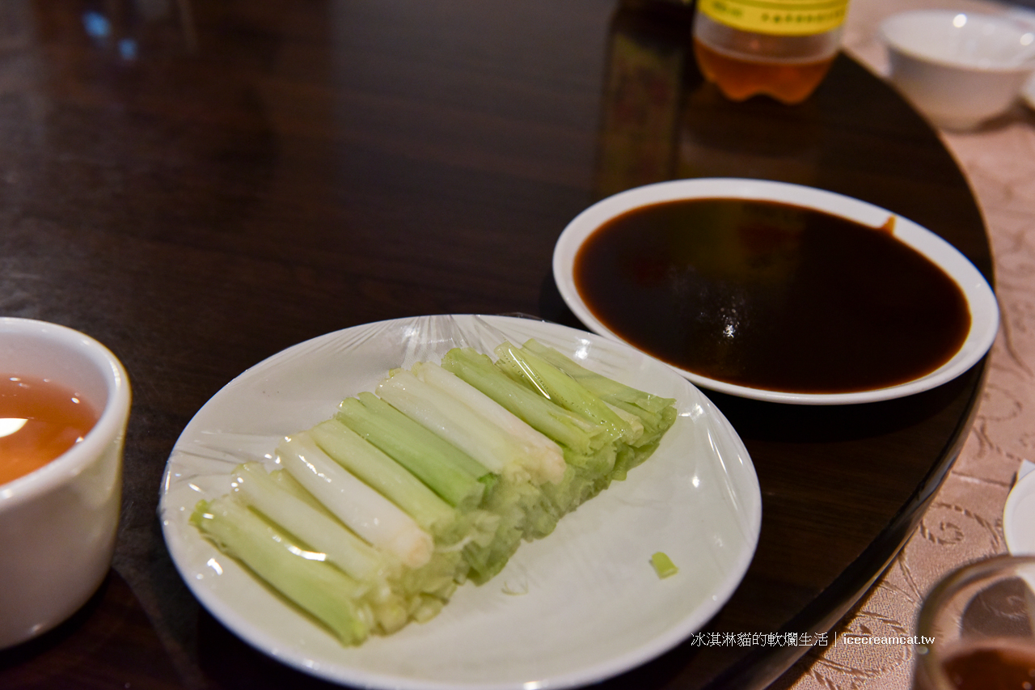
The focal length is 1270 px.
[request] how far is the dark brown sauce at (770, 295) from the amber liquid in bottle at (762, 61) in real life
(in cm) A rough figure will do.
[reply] Approximately 18 centimetres.
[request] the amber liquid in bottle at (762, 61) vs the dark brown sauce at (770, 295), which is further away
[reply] The amber liquid in bottle lies farther out.
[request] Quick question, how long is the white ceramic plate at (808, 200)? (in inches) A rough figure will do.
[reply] close to 6 inches
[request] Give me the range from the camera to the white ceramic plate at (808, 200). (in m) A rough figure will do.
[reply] 0.47 metres.
